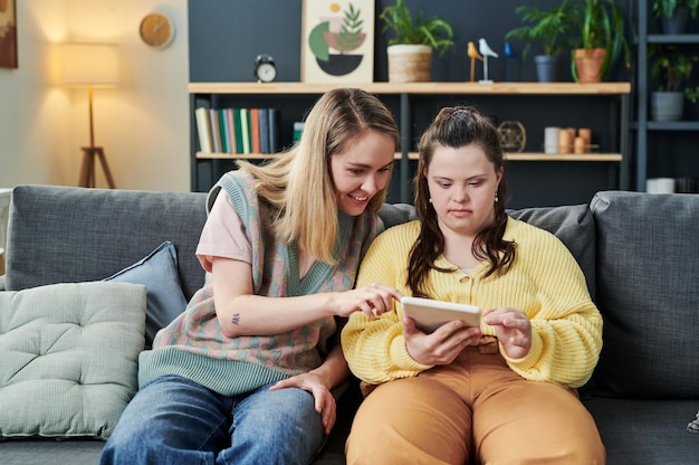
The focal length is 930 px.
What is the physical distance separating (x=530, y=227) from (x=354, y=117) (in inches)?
17.9

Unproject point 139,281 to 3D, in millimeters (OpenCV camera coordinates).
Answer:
(-484, 112, 2139)

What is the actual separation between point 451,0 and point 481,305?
3450 millimetres

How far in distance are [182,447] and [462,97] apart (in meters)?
3.62

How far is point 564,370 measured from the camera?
1.83 m

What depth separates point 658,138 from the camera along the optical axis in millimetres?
4973

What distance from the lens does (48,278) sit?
7.32 ft

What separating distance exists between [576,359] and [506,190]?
414 mm

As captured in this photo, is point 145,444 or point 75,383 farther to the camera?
point 75,383

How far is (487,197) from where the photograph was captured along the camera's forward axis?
76.9 inches

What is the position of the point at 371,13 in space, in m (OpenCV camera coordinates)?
(0.12, -1.18, 5.02)

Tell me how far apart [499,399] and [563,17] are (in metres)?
3.41

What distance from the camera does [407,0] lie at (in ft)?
16.6

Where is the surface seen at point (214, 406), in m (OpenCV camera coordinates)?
(-0.26, 0.34, 1.82)

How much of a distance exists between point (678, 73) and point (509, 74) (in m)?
0.87

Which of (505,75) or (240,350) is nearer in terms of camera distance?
(240,350)

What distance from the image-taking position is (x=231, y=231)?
6.27 ft

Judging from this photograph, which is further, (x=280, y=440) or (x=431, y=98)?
(x=431, y=98)

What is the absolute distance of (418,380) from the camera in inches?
71.9

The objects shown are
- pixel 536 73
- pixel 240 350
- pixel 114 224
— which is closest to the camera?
pixel 240 350

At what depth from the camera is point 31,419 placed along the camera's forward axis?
1.81m

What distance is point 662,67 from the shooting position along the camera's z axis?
4.79 m

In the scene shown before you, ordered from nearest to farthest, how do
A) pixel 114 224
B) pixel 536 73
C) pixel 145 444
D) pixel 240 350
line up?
pixel 145 444 → pixel 240 350 → pixel 114 224 → pixel 536 73
